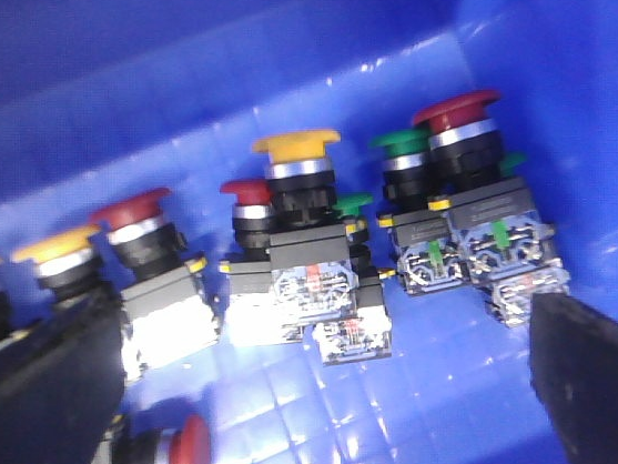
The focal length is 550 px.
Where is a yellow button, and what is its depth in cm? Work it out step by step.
Location: (295, 142)
Opposite edges: (254, 151), (337, 141)
Size in pixels = sqrt((337 - 254)^2 + (151 - 141)^2) = 84 px
Actual size ≈ 3.3 cm
Distance = focal length * actual size / size in pixels = 550 * 3.3 / 84 = 21.6 cm
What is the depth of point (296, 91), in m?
0.262
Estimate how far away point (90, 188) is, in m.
0.258
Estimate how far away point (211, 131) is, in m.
0.259
